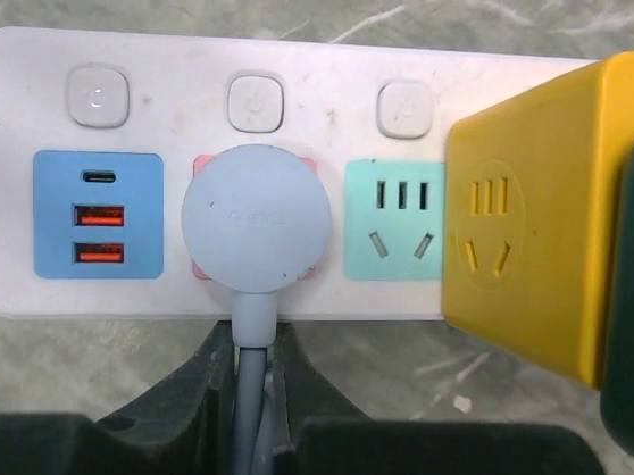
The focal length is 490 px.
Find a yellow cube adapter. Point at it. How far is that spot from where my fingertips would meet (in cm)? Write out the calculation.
Where the fingertips would meet: at (258, 332), depth ≈ 14.9 cm
Yellow cube adapter: at (537, 152), depth ≈ 9.8 cm
Forward = object depth - fingertip depth = 9.8 - 14.9 = -5.1 cm
Right of the fingertips ≈ 5.8 cm
Down from the fingertips ≈ -4.2 cm
Distance = sqrt(forward^2 + right^2 + down^2) = sqrt((-5.1)^2 + 5.8^2 + (-4.2)^2) = 8.8 cm
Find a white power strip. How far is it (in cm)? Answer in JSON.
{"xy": [173, 99], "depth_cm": 12.9}
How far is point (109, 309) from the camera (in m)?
0.131
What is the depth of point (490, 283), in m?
0.117
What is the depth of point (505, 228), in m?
0.110
